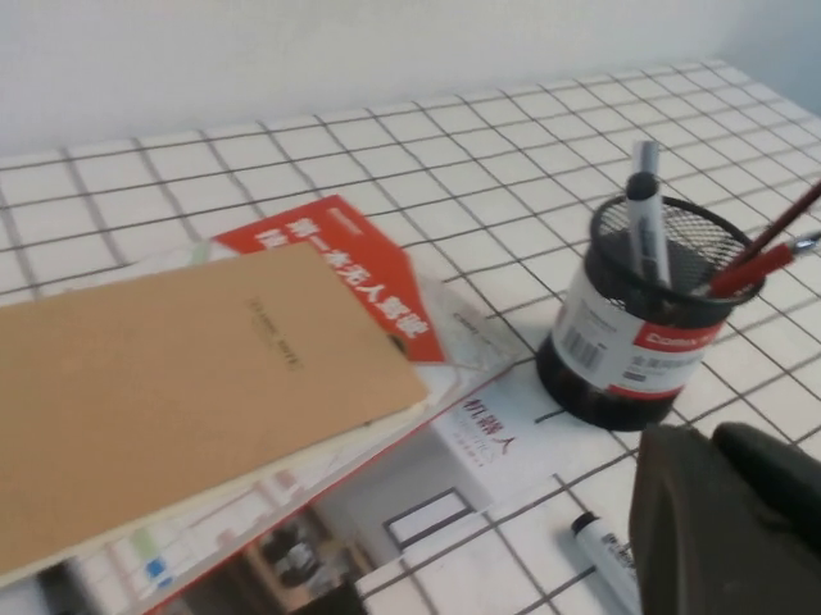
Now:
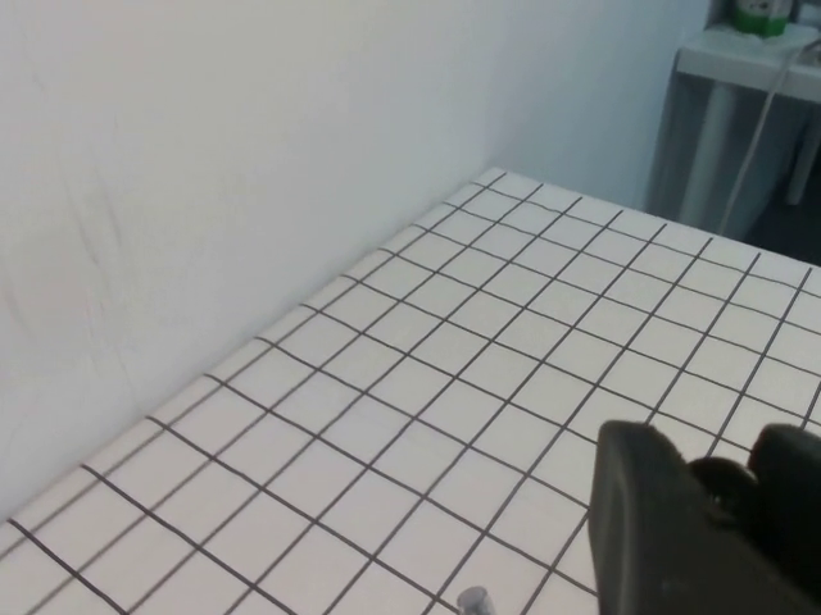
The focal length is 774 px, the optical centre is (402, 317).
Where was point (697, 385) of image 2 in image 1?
out of view
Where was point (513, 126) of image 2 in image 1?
[749, 30]
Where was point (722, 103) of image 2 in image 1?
out of view
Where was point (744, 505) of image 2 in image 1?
on the gripper
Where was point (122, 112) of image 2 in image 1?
out of view
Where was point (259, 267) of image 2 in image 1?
[523, 36]
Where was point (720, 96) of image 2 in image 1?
out of view
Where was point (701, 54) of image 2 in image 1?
out of view
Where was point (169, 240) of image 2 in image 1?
out of view
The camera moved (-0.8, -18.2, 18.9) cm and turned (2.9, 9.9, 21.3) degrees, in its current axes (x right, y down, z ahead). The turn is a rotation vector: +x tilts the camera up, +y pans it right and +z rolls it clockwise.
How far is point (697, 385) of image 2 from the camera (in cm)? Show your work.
Same point in image 1: out of view, so can't triangulate
Depth by eye ≈ 49.9 cm
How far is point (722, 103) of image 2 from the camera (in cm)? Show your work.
Same point in image 1: out of view, so can't triangulate
Depth by eye ≈ 111.6 cm
